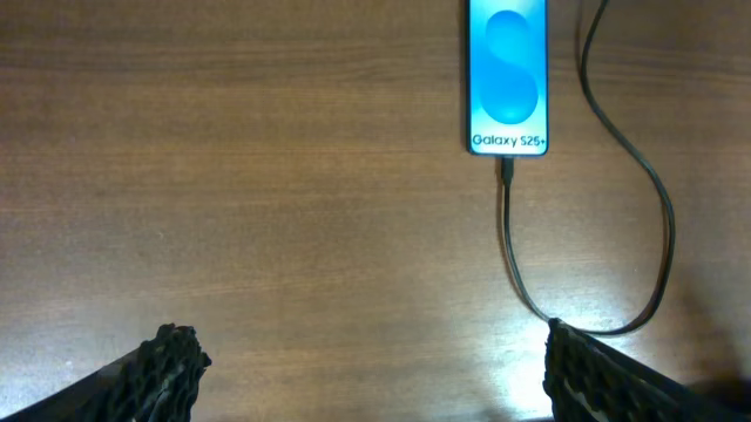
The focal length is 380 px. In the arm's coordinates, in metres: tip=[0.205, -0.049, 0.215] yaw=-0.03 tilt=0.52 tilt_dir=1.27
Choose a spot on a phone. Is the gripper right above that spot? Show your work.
Phone: pixel (507, 22)
Where the gripper would land: (332, 263)
Error right in the picture ~ 0.149 m
Error up in the picture ~ 0.215 m
Picture right, in the arm's axes = (cos(yaw), sin(yaw)) = (cos(-0.03), sin(-0.03)) = (1.000, -0.030)
Picture up, in the arm's axes = (-sin(yaw), cos(yaw)) = (0.030, 1.000)
Move = error right * picture right + error up * picture up = 0.149 * (1.000, -0.030) + 0.215 * (0.030, 1.000) = (0.155, 0.211) m
Goal = tip + move = (0.205, -0.049) + (0.155, 0.211) = (0.360, 0.162) m
Length of the move = sqrt(0.155**2 + 0.211**2) = 0.262 m
Lined up (within 0.02 m)? 0.262 >= 0.02, so no
